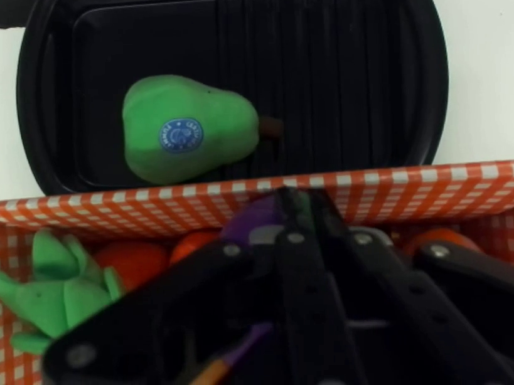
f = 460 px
Operator: How wide does the green pear toy measure?
a) 0.091 metres
b) 0.027 metres
c) 0.049 metres
d) 0.014 metres
Robot: c
Operator: I want to know how far the green pear toy is from the camera.
a) 0.241 metres
b) 0.127 metres
Robot: a
Operator: So how far away from us is the black tray in this picture?
a) 0.291 metres
b) 0.206 metres
Robot: a
